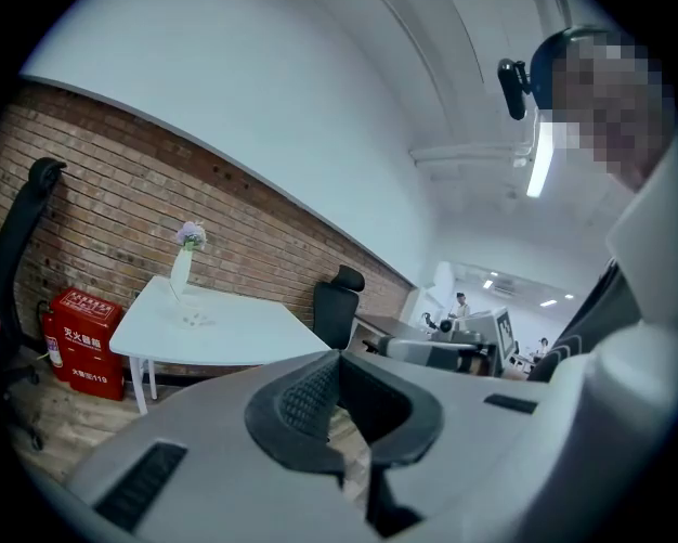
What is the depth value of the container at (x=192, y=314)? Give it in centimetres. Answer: Approximately 41.5 cm
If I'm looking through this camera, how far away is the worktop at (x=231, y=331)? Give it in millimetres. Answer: Approximately 555 mm
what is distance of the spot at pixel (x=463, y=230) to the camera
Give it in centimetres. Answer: Approximately 256.3 cm
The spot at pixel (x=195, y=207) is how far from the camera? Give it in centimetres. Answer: Approximately 66.0 cm
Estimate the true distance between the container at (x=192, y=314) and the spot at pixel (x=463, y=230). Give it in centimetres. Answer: Approximately 362.0 cm
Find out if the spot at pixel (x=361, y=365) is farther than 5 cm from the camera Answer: Yes
